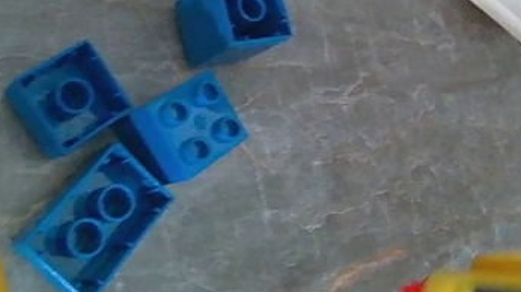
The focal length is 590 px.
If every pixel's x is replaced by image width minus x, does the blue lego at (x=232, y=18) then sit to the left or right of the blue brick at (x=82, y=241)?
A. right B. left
B. left
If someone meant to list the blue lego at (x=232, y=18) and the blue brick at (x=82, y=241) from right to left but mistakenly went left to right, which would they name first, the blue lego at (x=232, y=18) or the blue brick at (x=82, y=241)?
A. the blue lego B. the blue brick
B. the blue brick
